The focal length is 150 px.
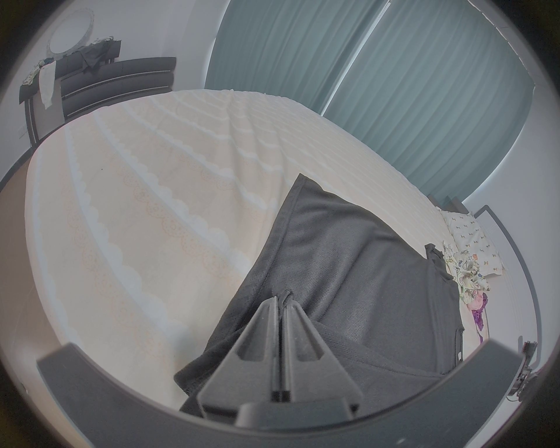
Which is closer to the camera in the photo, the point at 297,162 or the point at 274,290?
the point at 274,290

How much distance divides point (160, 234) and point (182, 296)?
2.32 inches

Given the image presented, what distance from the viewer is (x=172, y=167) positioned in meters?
0.16

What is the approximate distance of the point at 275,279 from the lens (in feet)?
0.41

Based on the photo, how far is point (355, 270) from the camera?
0.549 ft

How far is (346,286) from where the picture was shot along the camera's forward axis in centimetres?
14.9

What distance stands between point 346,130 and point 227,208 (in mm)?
1536

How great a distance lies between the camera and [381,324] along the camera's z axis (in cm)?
12.9

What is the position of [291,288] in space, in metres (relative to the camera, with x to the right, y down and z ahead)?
(0.010, 0.054, 0.122)

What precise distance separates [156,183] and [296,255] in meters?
0.18

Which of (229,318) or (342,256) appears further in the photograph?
(342,256)

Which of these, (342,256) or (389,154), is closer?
(342,256)

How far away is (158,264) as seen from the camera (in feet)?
0.33

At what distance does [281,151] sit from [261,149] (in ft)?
0.14

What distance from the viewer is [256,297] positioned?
109mm

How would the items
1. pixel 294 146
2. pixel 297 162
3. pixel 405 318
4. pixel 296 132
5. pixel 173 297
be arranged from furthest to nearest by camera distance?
pixel 296 132 → pixel 294 146 → pixel 297 162 → pixel 405 318 → pixel 173 297

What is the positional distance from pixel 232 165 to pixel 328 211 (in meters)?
0.15

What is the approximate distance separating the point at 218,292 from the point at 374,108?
1.65 metres

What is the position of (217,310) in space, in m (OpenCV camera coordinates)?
(-0.047, 0.065, 0.099)

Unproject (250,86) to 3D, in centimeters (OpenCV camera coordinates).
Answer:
(-32.2, -150.5, 127.2)

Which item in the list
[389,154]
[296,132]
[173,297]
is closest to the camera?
[173,297]

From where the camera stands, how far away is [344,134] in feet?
2.73

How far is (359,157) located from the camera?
569 millimetres
